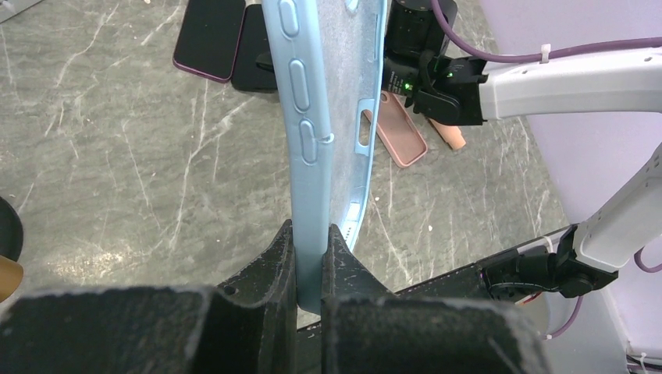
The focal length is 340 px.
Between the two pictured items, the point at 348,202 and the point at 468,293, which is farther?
the point at 468,293

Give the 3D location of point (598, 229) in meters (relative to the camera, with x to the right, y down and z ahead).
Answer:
(0.351, 0.053, 0.436)

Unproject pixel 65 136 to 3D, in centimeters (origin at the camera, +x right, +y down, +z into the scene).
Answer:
(-26.3, -5.2, 33.1)

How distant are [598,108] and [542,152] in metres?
0.54

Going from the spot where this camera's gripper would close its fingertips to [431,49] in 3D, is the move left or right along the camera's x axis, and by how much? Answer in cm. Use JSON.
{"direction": "right", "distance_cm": 11.9}

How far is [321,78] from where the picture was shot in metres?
0.08

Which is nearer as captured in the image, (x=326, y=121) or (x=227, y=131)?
(x=326, y=121)

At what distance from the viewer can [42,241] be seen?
0.978ft

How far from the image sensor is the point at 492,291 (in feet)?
1.80

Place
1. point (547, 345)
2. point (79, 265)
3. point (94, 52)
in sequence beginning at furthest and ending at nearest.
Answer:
point (547, 345) > point (94, 52) > point (79, 265)

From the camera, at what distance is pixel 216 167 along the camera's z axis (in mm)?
396

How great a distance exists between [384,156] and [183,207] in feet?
1.00

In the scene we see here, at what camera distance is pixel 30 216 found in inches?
11.81

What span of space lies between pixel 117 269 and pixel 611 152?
2.922ft

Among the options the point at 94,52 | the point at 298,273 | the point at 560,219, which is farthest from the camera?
the point at 560,219

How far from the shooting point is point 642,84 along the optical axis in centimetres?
29.3

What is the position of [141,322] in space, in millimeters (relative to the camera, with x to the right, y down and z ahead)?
(-19, 13, 33)

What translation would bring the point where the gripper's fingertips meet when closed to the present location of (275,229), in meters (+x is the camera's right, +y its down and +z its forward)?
(-0.060, 0.031, 0.259)

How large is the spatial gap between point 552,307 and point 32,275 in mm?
758

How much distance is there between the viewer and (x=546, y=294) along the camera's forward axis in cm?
62.0

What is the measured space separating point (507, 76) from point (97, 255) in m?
0.44

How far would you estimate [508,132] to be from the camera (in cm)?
73.3

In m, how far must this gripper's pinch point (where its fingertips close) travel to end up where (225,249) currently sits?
0.25

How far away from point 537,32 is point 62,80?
3.025ft

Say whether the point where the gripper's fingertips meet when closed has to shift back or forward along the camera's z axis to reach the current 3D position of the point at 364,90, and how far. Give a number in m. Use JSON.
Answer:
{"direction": "forward", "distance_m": 0.029}

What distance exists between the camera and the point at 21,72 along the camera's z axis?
329 millimetres

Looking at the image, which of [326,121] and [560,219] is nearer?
[326,121]
